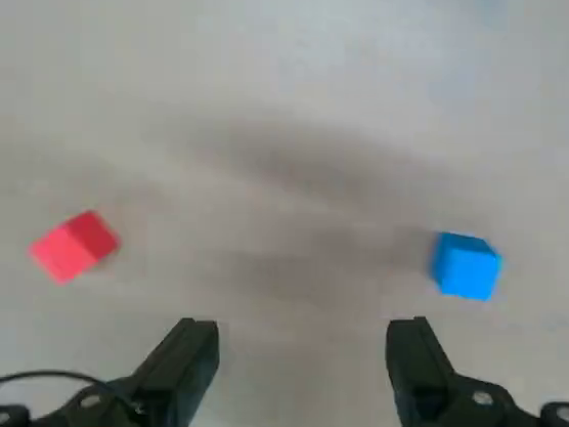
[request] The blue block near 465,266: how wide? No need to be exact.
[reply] about 5 cm
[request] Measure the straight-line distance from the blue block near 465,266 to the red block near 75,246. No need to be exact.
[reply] about 27 cm
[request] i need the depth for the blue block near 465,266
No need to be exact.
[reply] about 28 cm
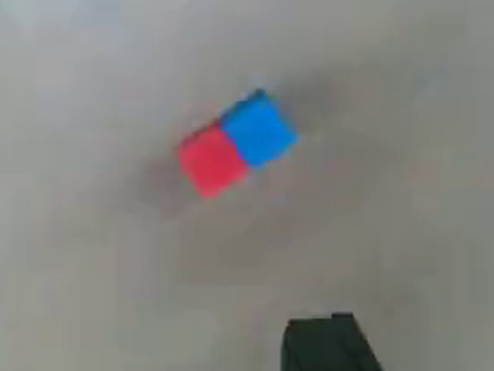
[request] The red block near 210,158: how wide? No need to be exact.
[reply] about 4 cm
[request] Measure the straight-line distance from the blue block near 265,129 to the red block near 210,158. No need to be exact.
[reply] about 4 cm
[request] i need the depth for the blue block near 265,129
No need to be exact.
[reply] about 45 cm
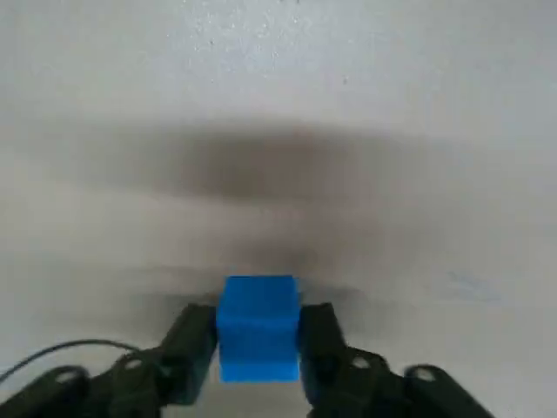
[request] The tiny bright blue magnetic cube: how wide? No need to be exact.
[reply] about 3 cm
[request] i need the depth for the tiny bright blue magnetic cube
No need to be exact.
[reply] about 13 cm
